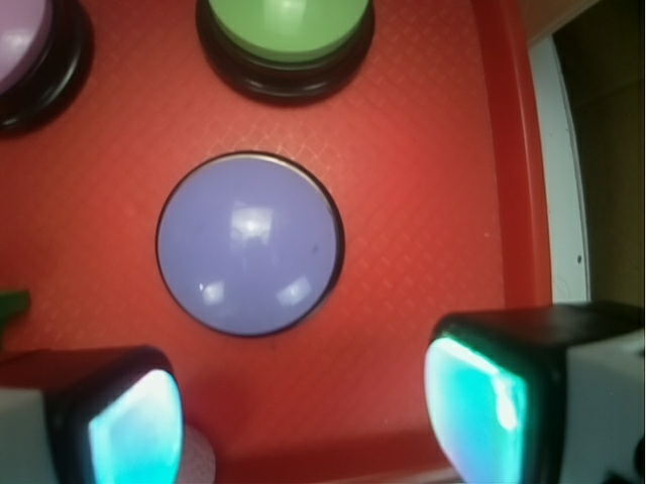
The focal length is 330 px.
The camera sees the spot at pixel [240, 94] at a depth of 16.5 cm.
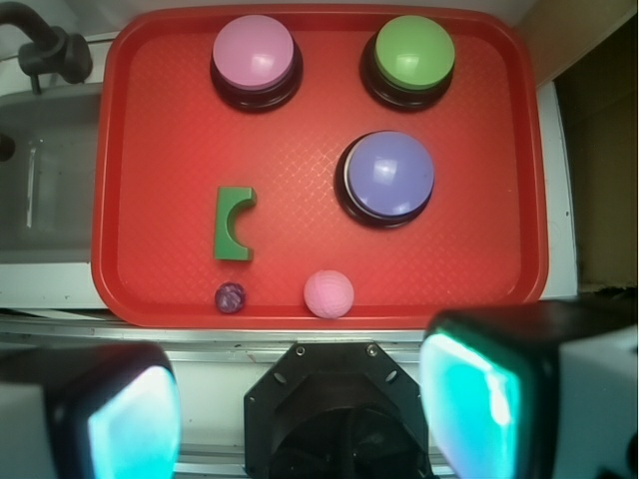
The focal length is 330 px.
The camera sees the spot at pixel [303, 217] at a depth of 30.4 cm.
